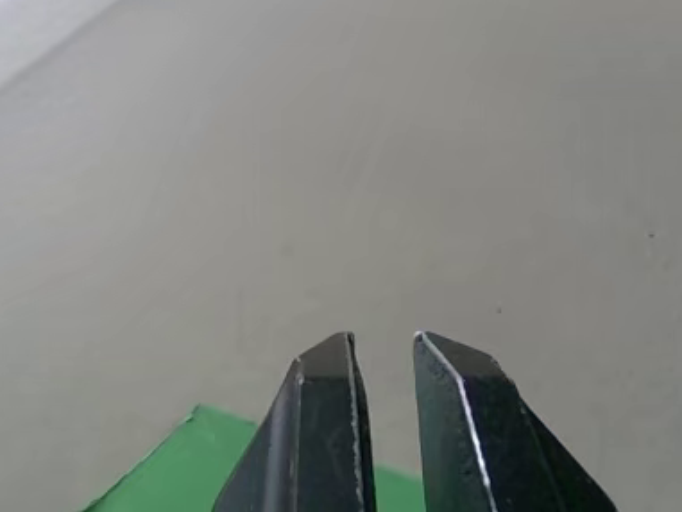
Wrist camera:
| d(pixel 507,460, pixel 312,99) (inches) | 8.0 |
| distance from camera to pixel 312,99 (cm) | 25.3 |
